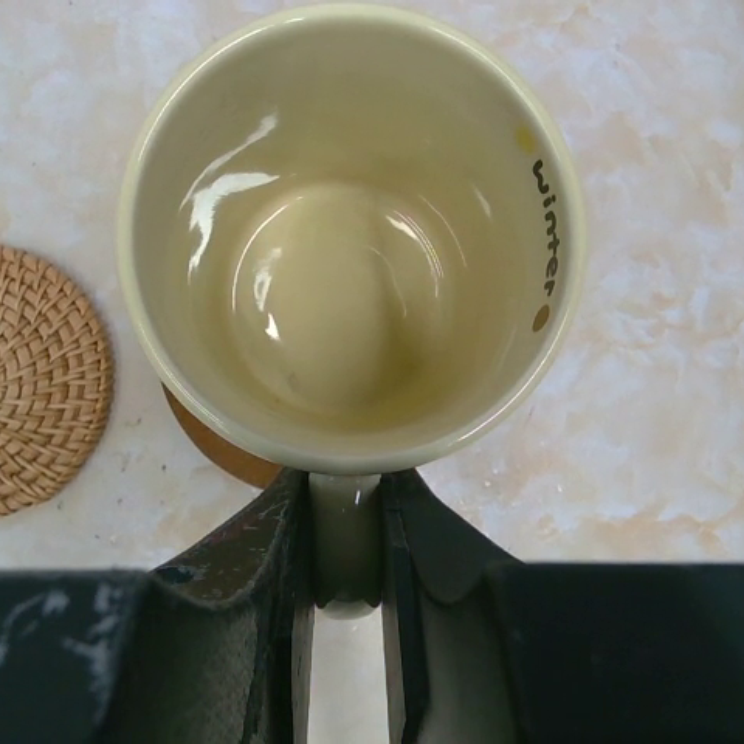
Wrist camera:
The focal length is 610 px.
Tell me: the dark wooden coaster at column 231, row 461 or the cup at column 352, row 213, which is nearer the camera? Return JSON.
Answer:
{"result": "cup"}
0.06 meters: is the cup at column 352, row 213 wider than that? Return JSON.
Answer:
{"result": true}
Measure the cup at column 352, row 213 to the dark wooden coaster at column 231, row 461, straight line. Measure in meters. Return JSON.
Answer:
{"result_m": 0.104}
